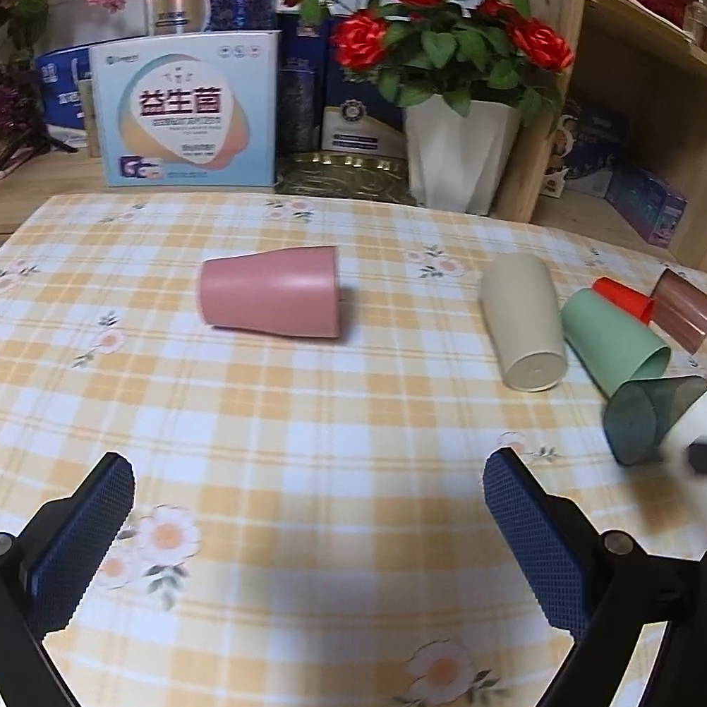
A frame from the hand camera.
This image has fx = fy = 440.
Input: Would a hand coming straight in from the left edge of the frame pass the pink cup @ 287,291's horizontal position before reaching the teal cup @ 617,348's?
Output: yes
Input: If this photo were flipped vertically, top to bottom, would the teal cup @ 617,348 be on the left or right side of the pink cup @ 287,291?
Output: right
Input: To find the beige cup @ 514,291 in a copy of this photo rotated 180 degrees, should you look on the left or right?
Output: left
